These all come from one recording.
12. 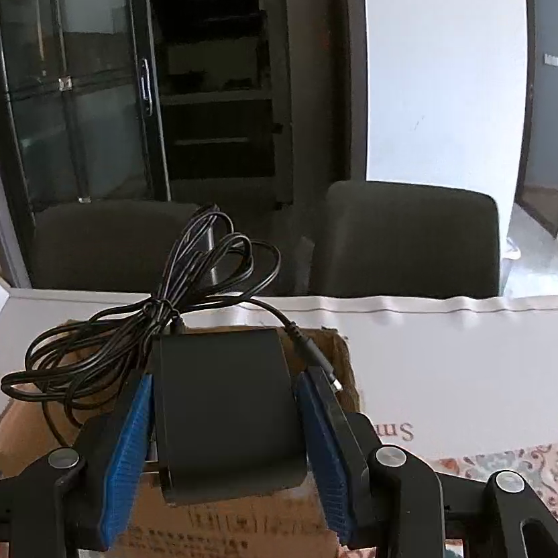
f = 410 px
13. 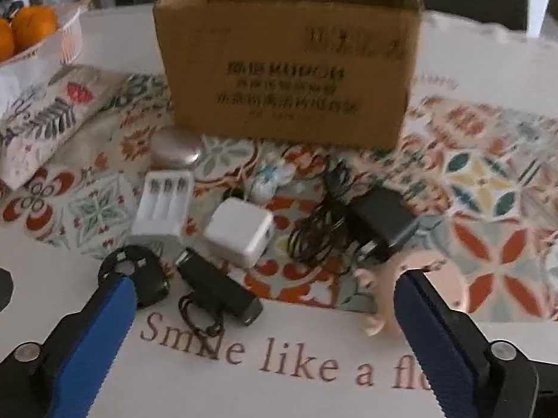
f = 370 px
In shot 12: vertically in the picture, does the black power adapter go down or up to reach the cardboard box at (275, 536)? down
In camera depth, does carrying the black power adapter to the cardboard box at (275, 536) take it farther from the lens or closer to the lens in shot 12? farther
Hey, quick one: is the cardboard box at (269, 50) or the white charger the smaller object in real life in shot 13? white charger
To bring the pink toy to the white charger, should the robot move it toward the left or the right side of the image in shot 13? left
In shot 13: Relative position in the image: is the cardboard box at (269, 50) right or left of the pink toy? left
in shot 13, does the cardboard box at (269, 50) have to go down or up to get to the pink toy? down
